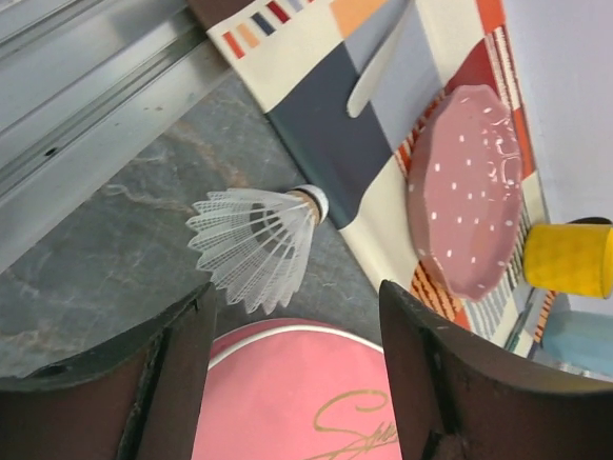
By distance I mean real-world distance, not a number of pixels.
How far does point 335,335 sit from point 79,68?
0.638 feet

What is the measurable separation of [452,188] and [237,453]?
0.905 feet

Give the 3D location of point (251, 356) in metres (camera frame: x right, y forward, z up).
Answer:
(-0.029, 0.213, -0.066)

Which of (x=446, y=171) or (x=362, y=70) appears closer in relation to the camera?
(x=362, y=70)

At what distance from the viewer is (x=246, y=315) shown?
22.7cm

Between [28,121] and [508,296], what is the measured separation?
50.7 cm

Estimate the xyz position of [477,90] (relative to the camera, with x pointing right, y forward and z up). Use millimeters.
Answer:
(153, 370, 125)

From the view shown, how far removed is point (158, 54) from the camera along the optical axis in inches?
7.79

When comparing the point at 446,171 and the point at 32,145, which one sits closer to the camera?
the point at 32,145

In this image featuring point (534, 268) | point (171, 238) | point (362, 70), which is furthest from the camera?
point (534, 268)

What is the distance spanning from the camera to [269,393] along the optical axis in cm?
22.5

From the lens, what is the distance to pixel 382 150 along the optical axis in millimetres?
310

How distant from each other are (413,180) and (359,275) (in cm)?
8.9

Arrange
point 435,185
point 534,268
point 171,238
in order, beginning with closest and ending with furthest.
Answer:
1. point 171,238
2. point 435,185
3. point 534,268

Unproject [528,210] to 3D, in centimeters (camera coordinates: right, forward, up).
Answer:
(28.1, 52.4, 2.5)

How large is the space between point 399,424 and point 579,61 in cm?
51.8

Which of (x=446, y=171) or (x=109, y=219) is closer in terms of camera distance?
(x=109, y=219)

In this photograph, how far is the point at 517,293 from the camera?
0.52 metres

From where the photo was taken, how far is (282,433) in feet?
0.77

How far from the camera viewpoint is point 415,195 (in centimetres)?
32.6

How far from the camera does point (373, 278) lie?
12.13 inches

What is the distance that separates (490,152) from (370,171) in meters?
0.18

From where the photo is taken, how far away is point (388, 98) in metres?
0.31
